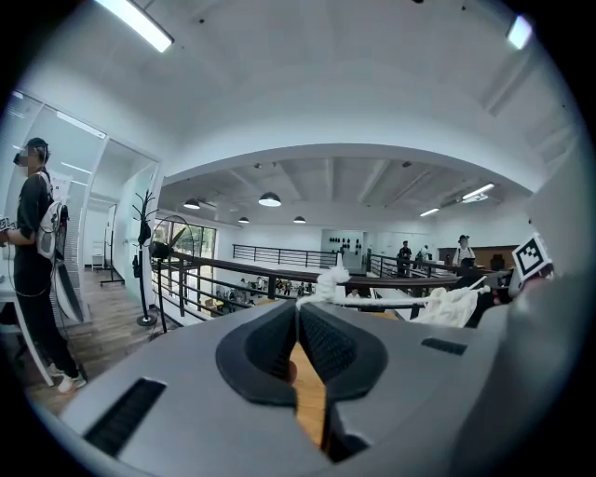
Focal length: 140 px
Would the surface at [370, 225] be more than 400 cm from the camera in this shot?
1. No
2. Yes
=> 2. Yes
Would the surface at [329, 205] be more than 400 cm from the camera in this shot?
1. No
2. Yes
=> 2. Yes
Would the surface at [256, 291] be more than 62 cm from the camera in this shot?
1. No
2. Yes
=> 2. Yes
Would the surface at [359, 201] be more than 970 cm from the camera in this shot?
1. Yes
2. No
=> 2. No
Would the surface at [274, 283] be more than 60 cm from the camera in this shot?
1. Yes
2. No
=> 1. Yes
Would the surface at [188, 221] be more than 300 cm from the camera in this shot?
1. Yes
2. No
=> 1. Yes
